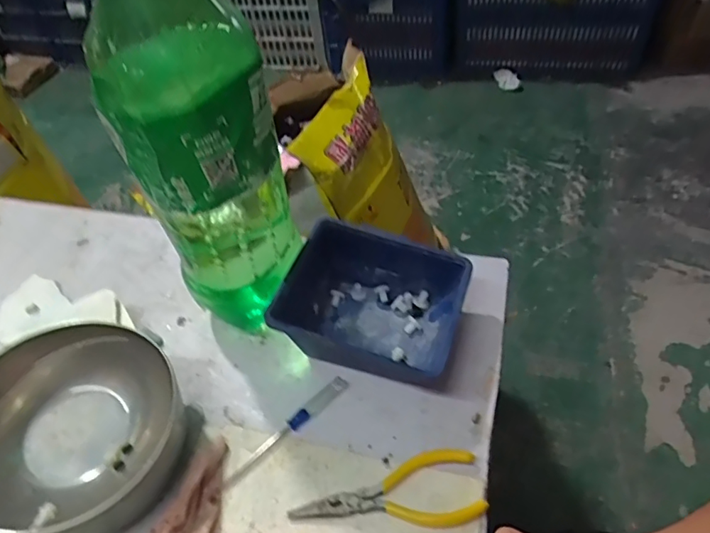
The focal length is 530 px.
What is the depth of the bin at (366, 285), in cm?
43.8
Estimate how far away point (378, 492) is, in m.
0.351
